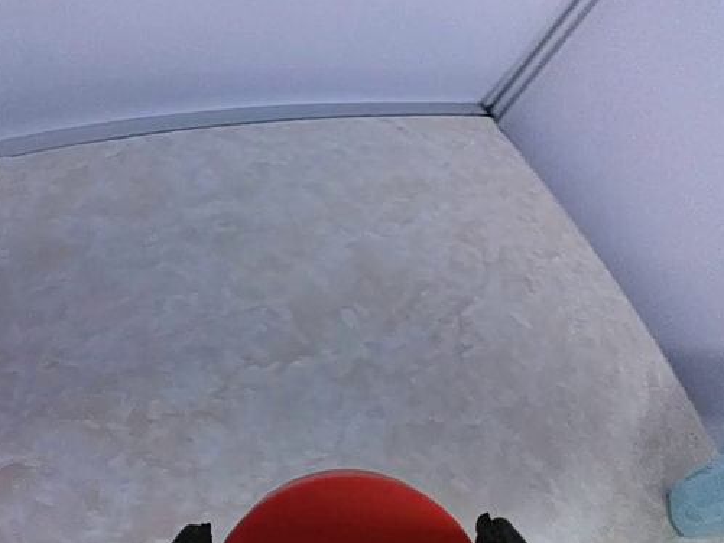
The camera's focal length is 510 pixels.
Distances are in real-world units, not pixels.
[request] How far is the point at (346, 114) to the point at (273, 31)?
[reply] 13.6cm.
[request] For this image, is the camera closer to the point at (594, 432) or not, when compared with the point at (546, 41)?
[reply] Yes.
[request] Straight-line distance, the point at (575, 360) to the point at (613, 83)?
[reply] 39.6cm.
[request] What's the distance from my viewpoint to the point at (346, 114)?
[reply] 52.4cm.
[request] Need depth of the point at (613, 83) from the camera.
[reply] 61.0cm.
